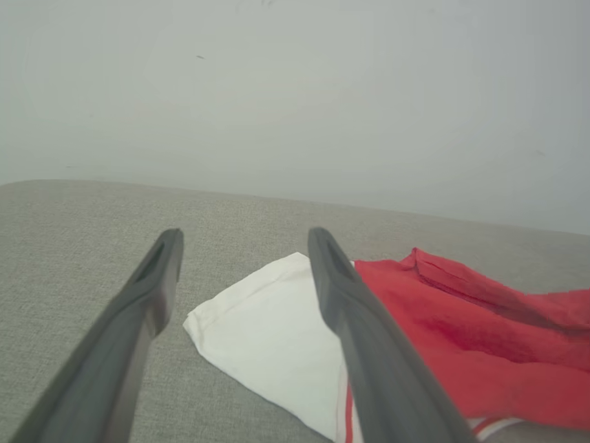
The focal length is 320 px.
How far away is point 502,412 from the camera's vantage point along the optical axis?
19.6cm

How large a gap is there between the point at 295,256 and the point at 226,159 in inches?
14.34

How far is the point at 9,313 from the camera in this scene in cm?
21.3

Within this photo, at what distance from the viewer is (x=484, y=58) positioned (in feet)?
1.814

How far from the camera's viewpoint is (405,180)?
65.8 centimetres

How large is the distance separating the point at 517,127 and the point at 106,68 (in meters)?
0.754

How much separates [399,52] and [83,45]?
0.536m

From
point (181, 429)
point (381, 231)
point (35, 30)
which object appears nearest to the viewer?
point (181, 429)

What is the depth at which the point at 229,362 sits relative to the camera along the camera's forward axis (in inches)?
8.26

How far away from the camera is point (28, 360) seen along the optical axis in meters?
0.187

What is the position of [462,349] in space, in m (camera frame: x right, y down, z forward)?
(0.121, 0.093, 0.243)

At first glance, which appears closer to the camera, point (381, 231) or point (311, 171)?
point (381, 231)

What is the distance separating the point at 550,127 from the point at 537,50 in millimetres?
148

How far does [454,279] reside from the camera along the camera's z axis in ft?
0.958

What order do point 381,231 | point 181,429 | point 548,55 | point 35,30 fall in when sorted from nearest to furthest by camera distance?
point 181,429 → point 381,231 → point 35,30 → point 548,55

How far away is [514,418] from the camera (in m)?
0.205

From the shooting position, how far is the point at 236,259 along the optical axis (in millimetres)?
307

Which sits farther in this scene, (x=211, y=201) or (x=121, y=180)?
(x=121, y=180)

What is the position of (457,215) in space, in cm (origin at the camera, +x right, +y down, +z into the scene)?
(34.1, -1.5, 70.8)

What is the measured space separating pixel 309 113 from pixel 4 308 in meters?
0.512

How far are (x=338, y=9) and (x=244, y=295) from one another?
18.81 inches

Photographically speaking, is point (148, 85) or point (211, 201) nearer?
point (211, 201)

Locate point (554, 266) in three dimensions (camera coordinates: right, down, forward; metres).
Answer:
(0.299, 0.051, 0.391)
